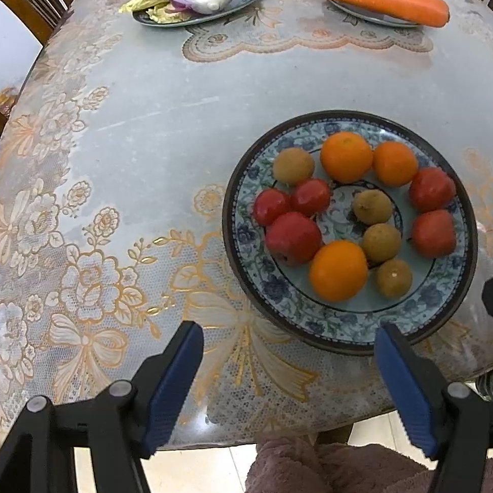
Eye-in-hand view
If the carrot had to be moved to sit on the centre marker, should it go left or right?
left
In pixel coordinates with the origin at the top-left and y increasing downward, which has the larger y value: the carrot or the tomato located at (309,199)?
the tomato
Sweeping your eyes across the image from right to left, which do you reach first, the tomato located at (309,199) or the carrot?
the carrot
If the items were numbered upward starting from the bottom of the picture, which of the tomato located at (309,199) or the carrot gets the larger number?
the carrot
